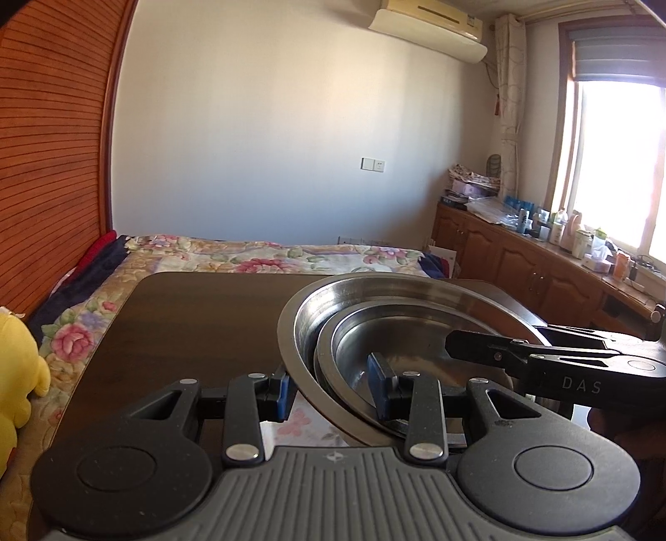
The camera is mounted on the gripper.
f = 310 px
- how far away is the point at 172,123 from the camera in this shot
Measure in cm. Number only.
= 168
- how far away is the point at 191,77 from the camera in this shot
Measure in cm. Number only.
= 159
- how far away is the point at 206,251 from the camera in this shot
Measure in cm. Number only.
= 126
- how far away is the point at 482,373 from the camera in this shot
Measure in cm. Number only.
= 18
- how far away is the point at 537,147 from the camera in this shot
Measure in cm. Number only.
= 165
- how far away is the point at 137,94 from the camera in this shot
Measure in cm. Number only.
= 153
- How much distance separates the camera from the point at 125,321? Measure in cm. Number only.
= 32
